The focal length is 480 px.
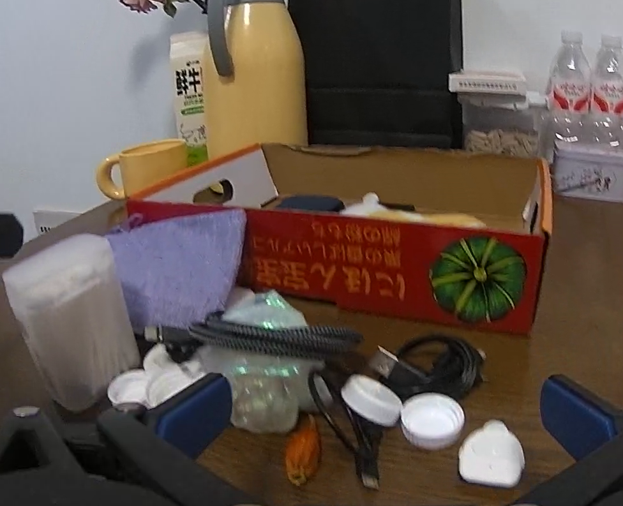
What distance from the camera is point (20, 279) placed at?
0.222 m

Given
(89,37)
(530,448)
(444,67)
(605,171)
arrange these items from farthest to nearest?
(89,37) → (444,67) → (605,171) → (530,448)

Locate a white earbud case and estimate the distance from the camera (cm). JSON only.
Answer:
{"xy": [491, 455], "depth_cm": 17.7}

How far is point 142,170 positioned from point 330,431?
1.510 feet

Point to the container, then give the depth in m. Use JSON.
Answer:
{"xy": [71, 316], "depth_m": 0.227}

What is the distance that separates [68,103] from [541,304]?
3.895 feet

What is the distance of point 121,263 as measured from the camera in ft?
1.065

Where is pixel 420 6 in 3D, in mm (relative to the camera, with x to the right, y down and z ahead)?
(134, -330, 559)

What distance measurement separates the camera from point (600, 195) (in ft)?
1.724

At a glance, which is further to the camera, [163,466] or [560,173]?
[560,173]

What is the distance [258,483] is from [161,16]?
94.3 centimetres

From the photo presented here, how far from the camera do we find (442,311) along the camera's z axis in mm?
291

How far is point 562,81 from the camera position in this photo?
0.570 metres

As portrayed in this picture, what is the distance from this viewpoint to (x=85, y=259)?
0.233 m

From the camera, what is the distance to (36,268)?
22.7 centimetres

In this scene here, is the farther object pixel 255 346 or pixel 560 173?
pixel 560 173

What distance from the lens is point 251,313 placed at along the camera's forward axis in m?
0.225

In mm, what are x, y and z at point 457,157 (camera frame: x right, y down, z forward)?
(148, -99, 464)

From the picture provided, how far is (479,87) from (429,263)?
0.350 m
